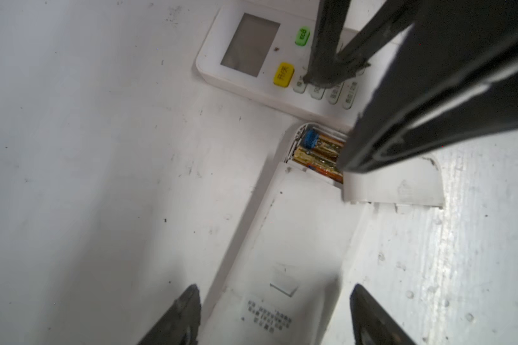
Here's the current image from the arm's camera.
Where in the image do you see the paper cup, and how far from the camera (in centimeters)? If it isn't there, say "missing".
missing

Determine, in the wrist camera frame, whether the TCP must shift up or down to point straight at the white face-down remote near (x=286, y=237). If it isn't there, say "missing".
Up.

